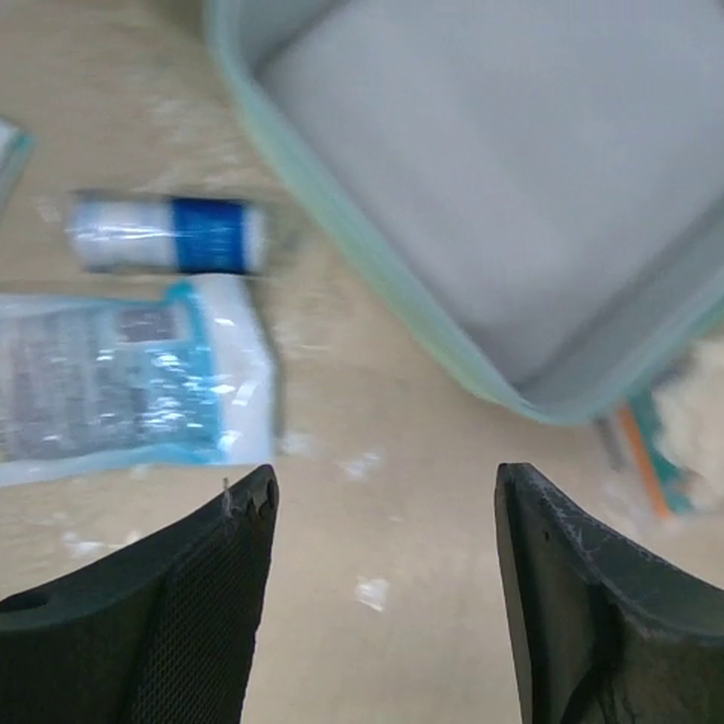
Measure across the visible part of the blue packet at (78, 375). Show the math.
Actual size ≈ 8.1 cm
Edge pixels: (74, 298), (85, 473)
Apparent size = √((85 - 74)² + (473 - 298)²) = 175 px
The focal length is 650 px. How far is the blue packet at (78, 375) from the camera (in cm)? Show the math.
Distance = focal length · actual size / apparent size = 650 · 8.1 / 175 = 30.1 cm
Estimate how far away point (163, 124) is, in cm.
30.7
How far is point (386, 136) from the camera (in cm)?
31.8
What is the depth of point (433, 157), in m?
0.32
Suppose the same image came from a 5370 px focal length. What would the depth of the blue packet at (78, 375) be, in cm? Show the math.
Distance = focal length · actual size / apparent size = 5370 · 8.1 / 175 = 248.6 cm
